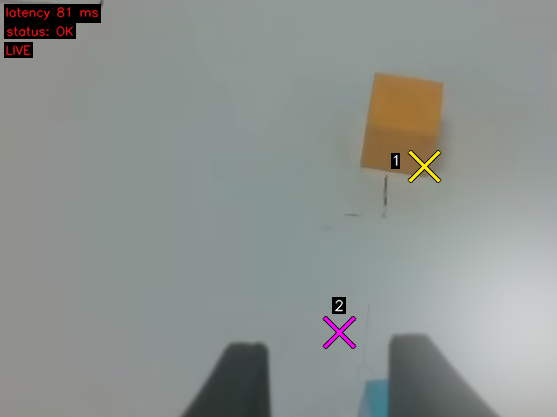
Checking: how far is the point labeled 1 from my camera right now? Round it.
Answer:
44 centimetres
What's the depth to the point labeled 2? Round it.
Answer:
39 centimetres
